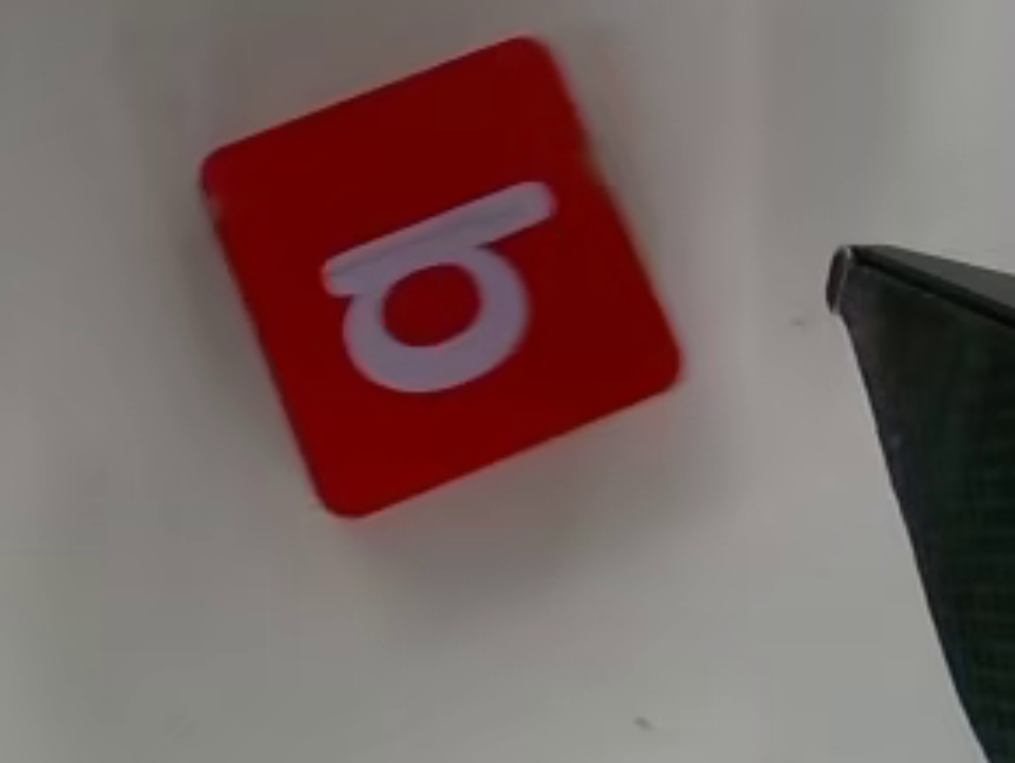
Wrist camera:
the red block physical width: 1.2 inches
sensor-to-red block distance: 4.4 inches
